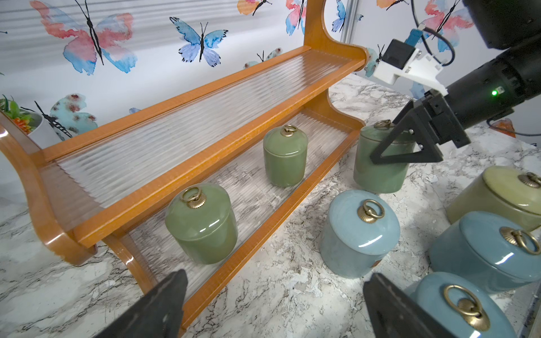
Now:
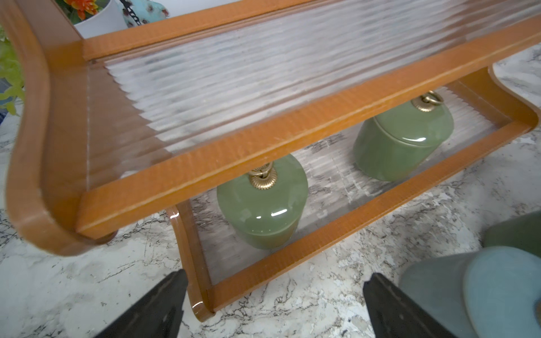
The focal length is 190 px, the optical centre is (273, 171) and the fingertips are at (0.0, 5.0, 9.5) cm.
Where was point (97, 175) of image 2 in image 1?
[76, 220]
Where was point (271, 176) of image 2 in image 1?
[202, 198]
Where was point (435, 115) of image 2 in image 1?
[296, 136]
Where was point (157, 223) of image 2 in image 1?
[114, 289]
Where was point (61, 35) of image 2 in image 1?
[30, 147]
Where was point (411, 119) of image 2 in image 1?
[285, 142]
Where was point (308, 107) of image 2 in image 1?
[219, 141]
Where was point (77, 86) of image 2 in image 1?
[48, 176]
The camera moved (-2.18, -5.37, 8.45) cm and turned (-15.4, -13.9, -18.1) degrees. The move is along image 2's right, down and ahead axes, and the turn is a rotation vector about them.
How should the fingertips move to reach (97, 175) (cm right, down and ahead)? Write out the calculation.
Same point in image 1: (76, 220)
Lens distortion: small
Without the rotation = (76, 220) rotated by (15.4, 13.9, 18.1) degrees = (155, 119)
Shift in x = 155 - 97 = 58 px
Pixels from centre = 155 - 273 = -118 px
Depth = (focal length · move right - pixels from centre · move ahead) / shift = (190 · (-2.18) - (-118) · 8.45) / 58 = (-414.2 - (-997.1)) / 58 = 582.9 / 58 = 10.0 cm
Right of the camera = (x - centre x) · depth / focal length = (97 - 273) · 10.0 / 190 = -9.3 cm
Down from the camera = (y - centre y) · depth / focal length = (175 - 171) · 10.0 / 190 = 0.2 cm
Offset = (right, down, depth) - fingertips = (-9.3, 0.2, 10.0) - (0.0, 5.0, 9.5) = (-9.3, -4.8, 0.5) cm
Between the fingers? no
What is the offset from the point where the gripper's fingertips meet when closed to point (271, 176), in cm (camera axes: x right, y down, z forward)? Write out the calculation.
Same point in image 1: (202, 198)
Lens distortion: small
Without the rotation = (202, 198) rotated by (15.4, 13.9, 18.1) degrees = (253, 132)
Shift in y = 132 - 176 = -44 px
Pixels from centre = 132 - 171 = -39 px
Depth = (focal length · move down - pixels from centre · move ahead) / shift = (190 · (-5.37) - (-39) · 8.45) / (-44) = (-1020.3 - (-329.55)) / (-44) = -690.75 / (-44) = 15.7 cm
Right of the camera = (x - centre x) · depth / focal length = (271 - 273) · 15.7 / 190 = -0.2 cm
Down from the camera = (y - centre y) · depth / focal length = (176 - 171) · 15.7 / 190 = 0.4 cm
Offset = (right, down, depth) - fingertips = (-0.2, 0.4, 15.7) - (0.0, 5.0, 9.5) = (-0.2, -4.6, 6.2) cm
Between the fingers? no
